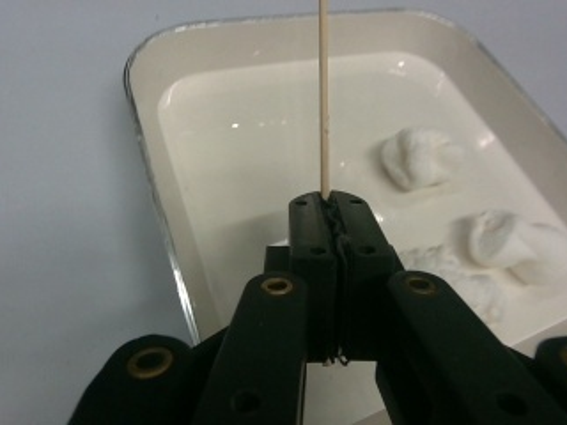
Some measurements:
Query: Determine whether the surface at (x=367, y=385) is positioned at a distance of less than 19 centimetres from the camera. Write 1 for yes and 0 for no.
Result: 1
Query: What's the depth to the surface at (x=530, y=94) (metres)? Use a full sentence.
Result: The estimated depth of the surface at (x=530, y=94) from the camera is 0.188 metres.
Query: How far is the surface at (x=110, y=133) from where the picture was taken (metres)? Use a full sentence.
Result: The estimated depth of the surface at (x=110, y=133) from the camera is 0.137 metres.
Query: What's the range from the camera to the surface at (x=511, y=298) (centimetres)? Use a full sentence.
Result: Relative to the camera, the surface at (x=511, y=298) sits at a depth of 12.6 centimetres.
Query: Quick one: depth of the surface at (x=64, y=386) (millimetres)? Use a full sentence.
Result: The camera sees the surface at (x=64, y=386) at a depth of 96 millimetres.
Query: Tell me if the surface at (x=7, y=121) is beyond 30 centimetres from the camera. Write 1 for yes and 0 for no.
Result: 0
